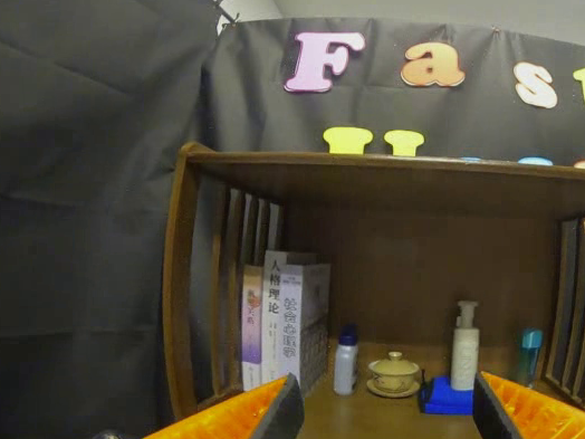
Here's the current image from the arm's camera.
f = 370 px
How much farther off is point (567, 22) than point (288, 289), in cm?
102.5

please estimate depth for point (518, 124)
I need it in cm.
103.6

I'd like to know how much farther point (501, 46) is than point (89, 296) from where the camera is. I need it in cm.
28.7

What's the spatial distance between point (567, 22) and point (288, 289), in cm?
254.7

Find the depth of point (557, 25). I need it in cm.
157.4

